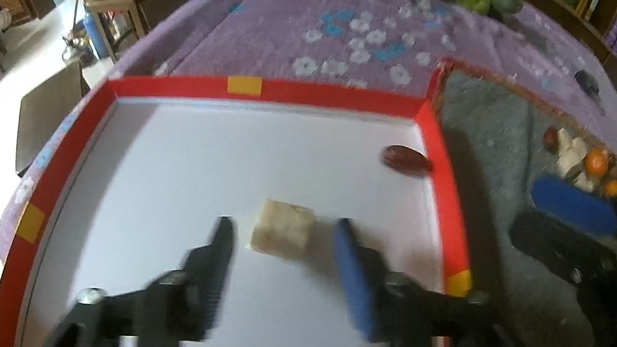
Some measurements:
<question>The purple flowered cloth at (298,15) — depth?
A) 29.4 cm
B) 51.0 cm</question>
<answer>A)</answer>
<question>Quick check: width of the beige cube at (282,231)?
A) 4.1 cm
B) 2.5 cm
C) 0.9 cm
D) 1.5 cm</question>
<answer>B)</answer>
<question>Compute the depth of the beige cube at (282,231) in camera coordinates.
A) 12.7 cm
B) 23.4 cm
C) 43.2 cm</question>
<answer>A)</answer>
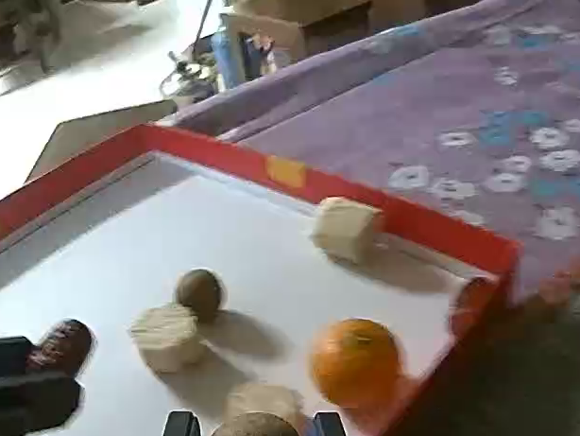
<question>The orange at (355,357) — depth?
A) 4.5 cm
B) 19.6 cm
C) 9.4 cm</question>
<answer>B)</answer>
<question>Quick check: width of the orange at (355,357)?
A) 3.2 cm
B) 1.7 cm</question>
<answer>A)</answer>
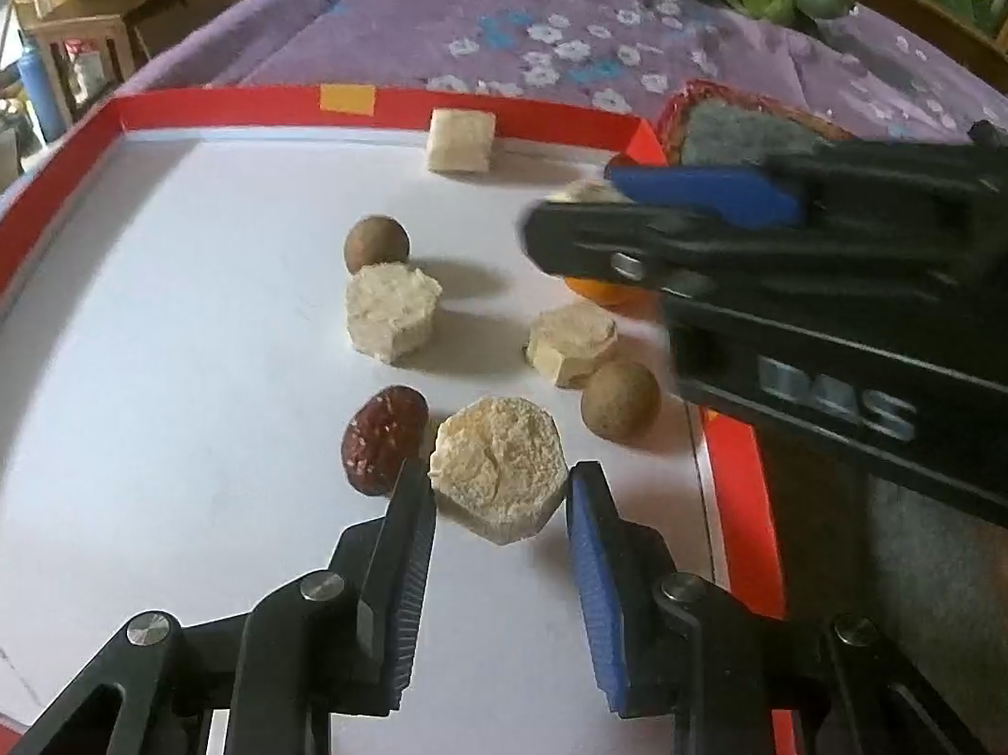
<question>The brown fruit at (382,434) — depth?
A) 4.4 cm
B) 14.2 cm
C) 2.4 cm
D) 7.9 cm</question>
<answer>B)</answer>
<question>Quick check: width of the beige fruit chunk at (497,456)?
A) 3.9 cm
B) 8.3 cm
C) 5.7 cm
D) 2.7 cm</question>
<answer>D)</answer>
